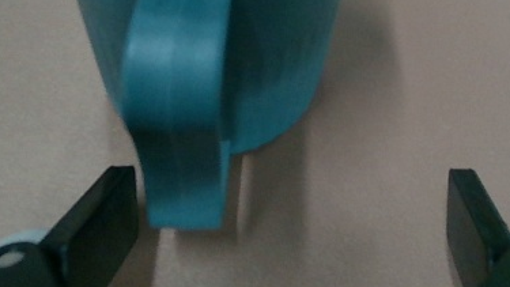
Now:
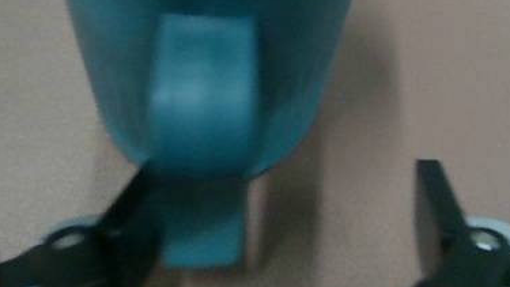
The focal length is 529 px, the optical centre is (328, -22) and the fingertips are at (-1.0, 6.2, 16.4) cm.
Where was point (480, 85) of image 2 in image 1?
[476, 54]
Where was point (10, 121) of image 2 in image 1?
[32, 103]
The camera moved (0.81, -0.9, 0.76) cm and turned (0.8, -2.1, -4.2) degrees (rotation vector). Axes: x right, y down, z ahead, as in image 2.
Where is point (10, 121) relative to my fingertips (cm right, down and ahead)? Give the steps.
Same point in image 1: (32, 103)
Lens distortion: small
With the camera's turn undone = (32, 103) rotated by (-0.8, 2.1, 4.2) degrees = (48, 87)
Disparity in x = 48 - 10 = 38 px
Pixels from centre = 48 - 328 = -280 px
Depth = (focal length * move right - pixels from centre * move ahead) / disparity = (529 * 0.81 - (-280) * 0.76) / 38 = (428.49 - (-212.8)) / 38 = 641.29 / 38 = 16.9 cm
Right of the camera = (x - centre x) * depth / focal length = (10 - 328) * 16.9 / 529 = -10.2 cm
Down from the camera = (y - centre y) * depth / focal length = (121 - (-22)) * 16.9 / 529 = 4.6 cm
Offset = (right, down, depth) - fingertips = (-10.2, 4.6, 16.9) - (-1.0, 6.2, 16.4) = (-9.2, -1.6, 0.5) cm
Between the fingers? no
